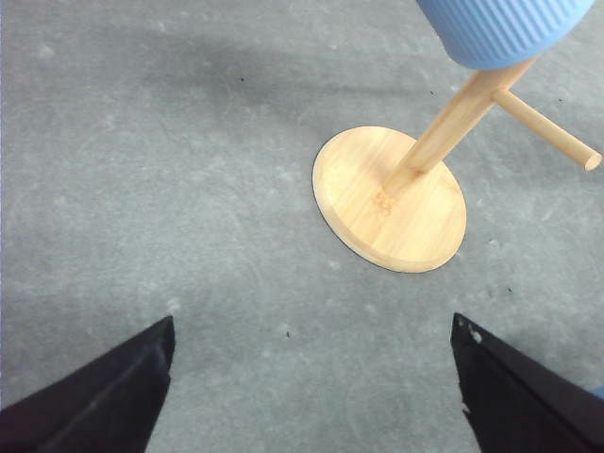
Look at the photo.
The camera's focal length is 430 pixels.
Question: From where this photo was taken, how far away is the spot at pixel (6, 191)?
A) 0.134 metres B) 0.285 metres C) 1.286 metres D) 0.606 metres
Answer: B) 0.285 metres

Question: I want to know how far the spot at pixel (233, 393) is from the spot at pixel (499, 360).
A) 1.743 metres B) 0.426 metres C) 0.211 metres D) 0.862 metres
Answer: C) 0.211 metres

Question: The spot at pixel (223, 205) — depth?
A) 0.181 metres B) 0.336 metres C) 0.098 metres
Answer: B) 0.336 metres

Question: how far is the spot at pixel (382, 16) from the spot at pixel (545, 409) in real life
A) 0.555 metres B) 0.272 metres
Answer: A) 0.555 metres

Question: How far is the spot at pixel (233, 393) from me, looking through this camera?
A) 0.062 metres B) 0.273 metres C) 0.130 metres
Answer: B) 0.273 metres

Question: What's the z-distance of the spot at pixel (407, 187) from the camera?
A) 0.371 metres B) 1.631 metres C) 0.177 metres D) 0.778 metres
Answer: A) 0.371 metres

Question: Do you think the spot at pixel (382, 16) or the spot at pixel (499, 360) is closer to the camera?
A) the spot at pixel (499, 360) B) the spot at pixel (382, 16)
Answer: A) the spot at pixel (499, 360)

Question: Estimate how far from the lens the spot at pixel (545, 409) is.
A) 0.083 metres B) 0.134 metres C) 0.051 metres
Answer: A) 0.083 metres

